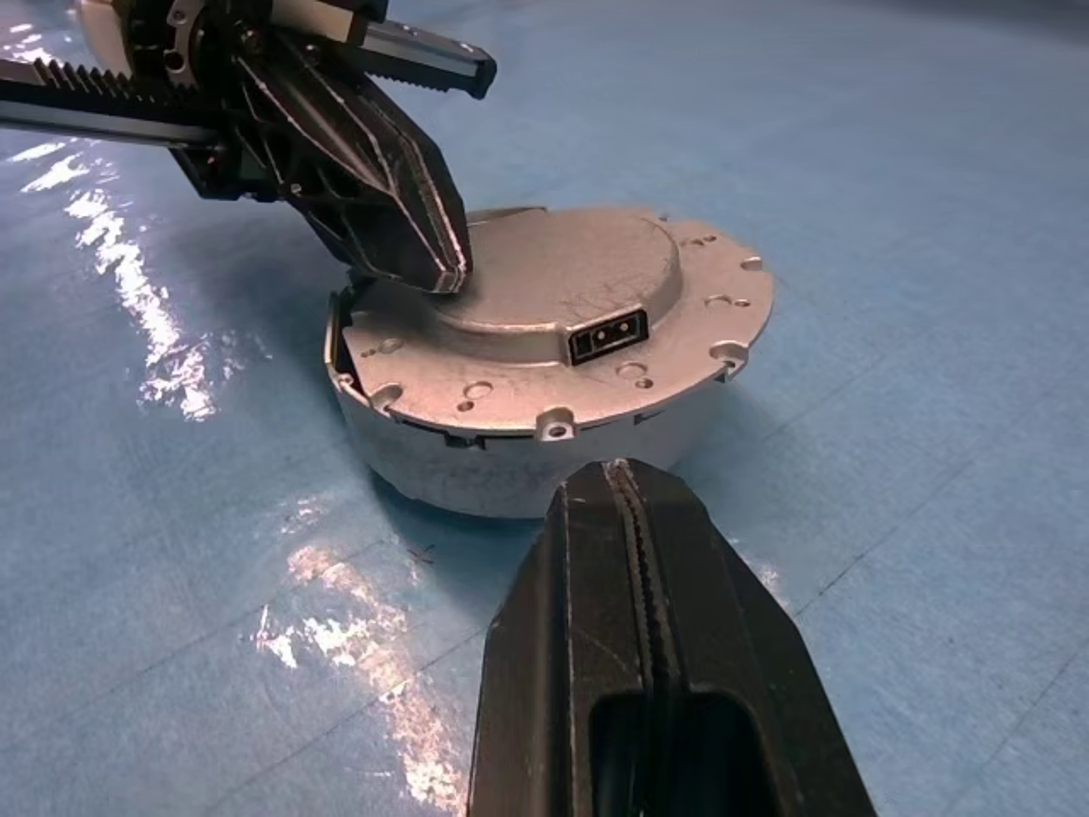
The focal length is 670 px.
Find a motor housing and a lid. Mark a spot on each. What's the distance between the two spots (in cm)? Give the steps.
Motor housing: pixel (511, 451), depth: about 12.0 cm
Lid: pixel (545, 315), depth: about 13.2 cm
Offset across the image: about 2.7 cm
Depth offset = 13.2 - 12.0 = 1.2 cm
Straight-line distance = sqrt(offset across the image^2 + depth offset^2) = sqrt(2.7^2 + 1.2^2) = 3.0 cm
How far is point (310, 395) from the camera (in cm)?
19.5
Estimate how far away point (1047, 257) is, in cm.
23.7
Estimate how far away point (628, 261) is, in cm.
14.4
